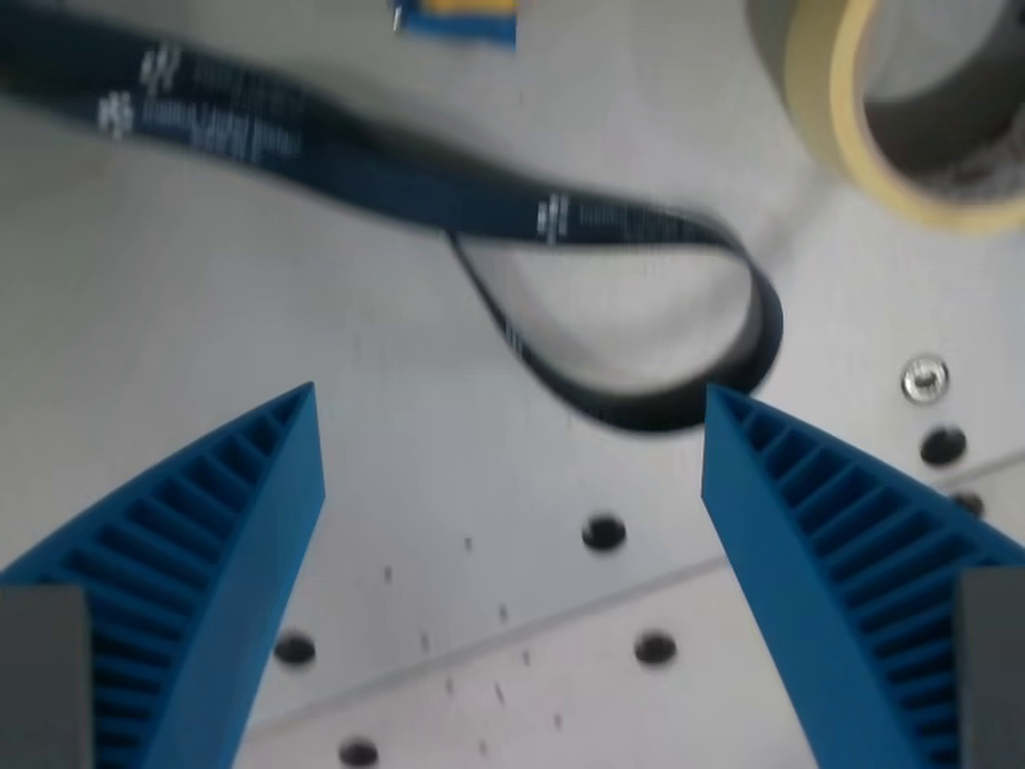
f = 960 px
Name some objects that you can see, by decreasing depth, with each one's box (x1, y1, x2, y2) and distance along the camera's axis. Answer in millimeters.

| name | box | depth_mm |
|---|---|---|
| small metal screw | [902, 356, 950, 405] | 370 |
| dark blue lanyard | [0, 5, 783, 433] | 315 |
| masking tape roll | [785, 0, 1025, 232] | 280 |

